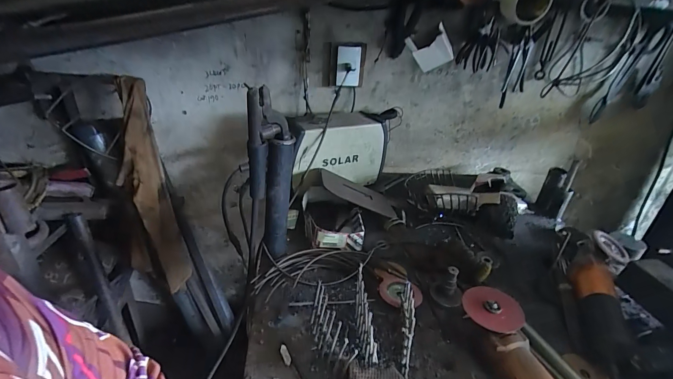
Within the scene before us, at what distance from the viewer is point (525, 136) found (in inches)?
52.74

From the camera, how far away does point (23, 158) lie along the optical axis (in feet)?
3.63

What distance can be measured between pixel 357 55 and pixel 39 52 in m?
0.80

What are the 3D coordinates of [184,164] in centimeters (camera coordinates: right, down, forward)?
(-53.8, -8.9, 116.5)

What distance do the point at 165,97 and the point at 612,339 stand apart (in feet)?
4.18

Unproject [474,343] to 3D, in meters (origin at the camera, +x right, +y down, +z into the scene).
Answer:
(0.250, 0.278, 0.595)

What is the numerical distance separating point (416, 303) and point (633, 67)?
4.336 feet

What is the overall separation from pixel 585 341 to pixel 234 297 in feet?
4.19

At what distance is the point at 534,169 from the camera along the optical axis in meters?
1.38

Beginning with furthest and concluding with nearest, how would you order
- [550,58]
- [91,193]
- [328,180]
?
[550,58]
[91,193]
[328,180]

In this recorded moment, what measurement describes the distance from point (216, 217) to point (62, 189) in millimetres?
471

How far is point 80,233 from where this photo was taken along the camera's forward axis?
3.211 ft

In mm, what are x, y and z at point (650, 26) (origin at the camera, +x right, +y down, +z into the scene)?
(1156, -599, 1210)

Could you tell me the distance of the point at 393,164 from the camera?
1.26 metres

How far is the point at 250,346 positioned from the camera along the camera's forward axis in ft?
1.82

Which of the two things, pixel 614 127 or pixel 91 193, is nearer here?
pixel 91 193

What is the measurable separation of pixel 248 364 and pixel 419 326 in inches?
12.53

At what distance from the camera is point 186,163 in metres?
1.17

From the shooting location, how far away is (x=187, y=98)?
1.06 metres

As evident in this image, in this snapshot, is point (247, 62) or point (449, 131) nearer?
point (247, 62)

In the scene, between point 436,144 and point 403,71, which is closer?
point 403,71

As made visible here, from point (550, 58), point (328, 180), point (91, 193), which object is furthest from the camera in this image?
point (550, 58)

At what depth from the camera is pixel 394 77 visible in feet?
3.75
